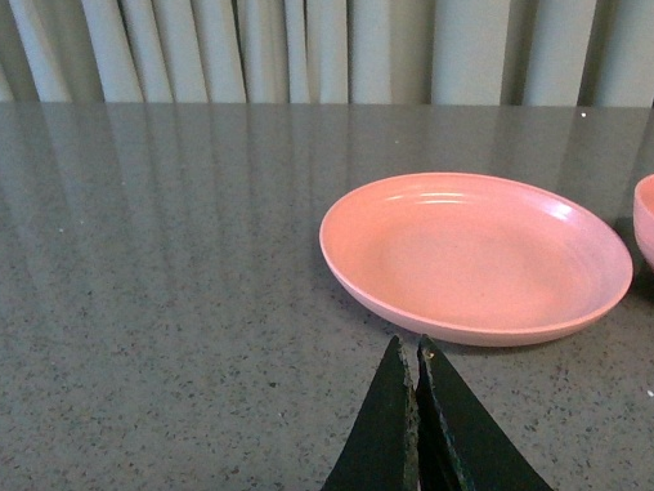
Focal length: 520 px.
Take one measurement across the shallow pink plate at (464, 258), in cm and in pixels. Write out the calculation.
Physical size: about 18.1 cm
Opposite edges: (321, 240), (629, 279)
Apparent size = sqrt((629 - 321)^2 + (279 - 240)^2) = 310 px
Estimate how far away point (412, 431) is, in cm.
7.4
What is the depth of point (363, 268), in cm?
33.1
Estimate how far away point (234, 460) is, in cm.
21.7
